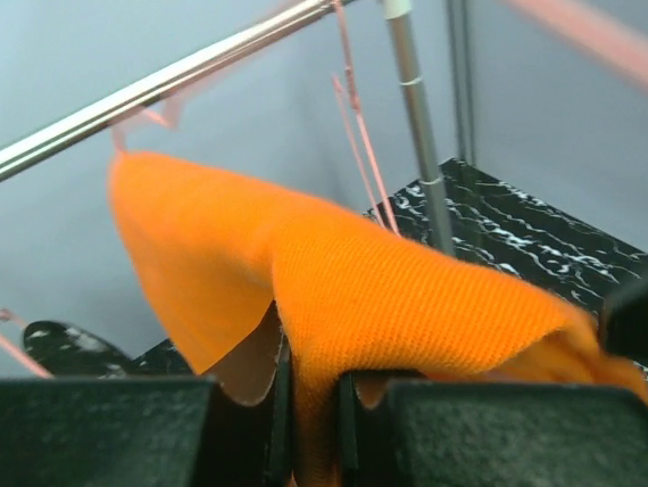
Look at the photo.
> Estimate the distance between the camera and the spot at pixel (110,125). Tell me briefly.
Estimated at 11.9 inches.
> Not the pixel distance, the real one: how far is the spot at pixel (110,125) from the spot at pixel (375,343)? Tell me briefly.
Roughly 11.4 inches in a straight line.
> Which would the camera see as farther away: the spot at pixel (587,52) or the spot at pixel (232,60)? Tell me briefly.
The spot at pixel (587,52) is deeper.
> Tell me the distance between the camera and the spot at pixel (486,285). Tell me briefly.
The depth is 3.3 inches.
> How far does the camera sit from the spot at pixel (375,343)? Tell me briefly.
It's roughly 3.2 inches from the lens.
> Compute the norm of the vector from the spot at pixel (486,285) to the spot at pixel (232,60). Tell me briefly.
They're about 11.4 inches apart.
